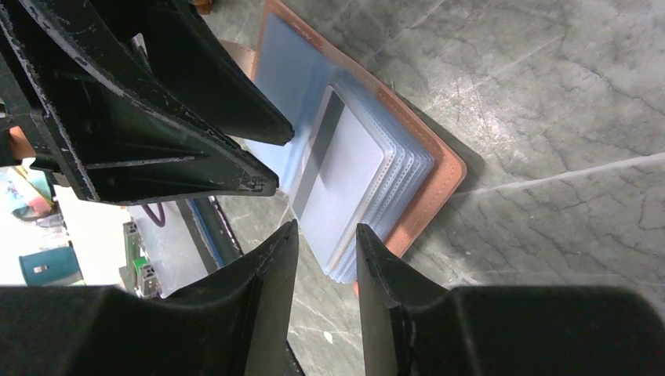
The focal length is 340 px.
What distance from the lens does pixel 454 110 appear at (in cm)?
13.6

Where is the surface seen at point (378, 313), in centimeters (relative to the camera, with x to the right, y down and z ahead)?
(0.7, 2.3, 6.1)

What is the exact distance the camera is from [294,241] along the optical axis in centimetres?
13.0

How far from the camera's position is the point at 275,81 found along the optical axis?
0.675 feet

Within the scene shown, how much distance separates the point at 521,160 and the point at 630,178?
31mm

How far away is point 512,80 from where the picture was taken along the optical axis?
11.7cm

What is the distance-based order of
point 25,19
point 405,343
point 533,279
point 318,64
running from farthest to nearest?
point 318,64 → point 533,279 → point 25,19 → point 405,343

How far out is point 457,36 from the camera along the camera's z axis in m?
0.128

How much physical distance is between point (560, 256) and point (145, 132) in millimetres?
169

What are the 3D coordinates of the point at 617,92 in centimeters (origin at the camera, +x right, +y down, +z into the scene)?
(8.0, -2.7, 9.7)

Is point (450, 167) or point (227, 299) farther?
point (450, 167)

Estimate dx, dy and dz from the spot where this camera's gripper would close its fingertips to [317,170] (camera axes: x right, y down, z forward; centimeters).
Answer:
(-0.6, -2.7, 3.6)

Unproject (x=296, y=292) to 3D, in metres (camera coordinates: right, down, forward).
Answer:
(-0.034, 0.086, 0.274)

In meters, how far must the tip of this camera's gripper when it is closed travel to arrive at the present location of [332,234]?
0.034

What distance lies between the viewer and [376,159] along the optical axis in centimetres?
14.5

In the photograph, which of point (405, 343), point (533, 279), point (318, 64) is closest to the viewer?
point (405, 343)

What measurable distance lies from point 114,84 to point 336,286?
0.170m

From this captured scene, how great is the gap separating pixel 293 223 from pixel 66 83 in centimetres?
9.8

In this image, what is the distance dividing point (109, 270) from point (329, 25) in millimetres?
2761

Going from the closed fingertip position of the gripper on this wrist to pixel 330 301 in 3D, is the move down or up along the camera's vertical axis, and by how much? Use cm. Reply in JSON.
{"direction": "down", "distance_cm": 6.2}

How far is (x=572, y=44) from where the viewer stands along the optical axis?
102 millimetres

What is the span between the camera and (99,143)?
5.62 inches

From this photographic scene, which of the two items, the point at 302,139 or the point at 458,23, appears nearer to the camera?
the point at 458,23

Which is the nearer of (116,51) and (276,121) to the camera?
(116,51)

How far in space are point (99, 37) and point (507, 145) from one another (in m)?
0.149

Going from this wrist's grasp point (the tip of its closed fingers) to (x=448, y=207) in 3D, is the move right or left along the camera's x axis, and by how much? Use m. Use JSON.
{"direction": "right", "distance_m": 0.054}

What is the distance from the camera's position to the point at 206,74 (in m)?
0.175
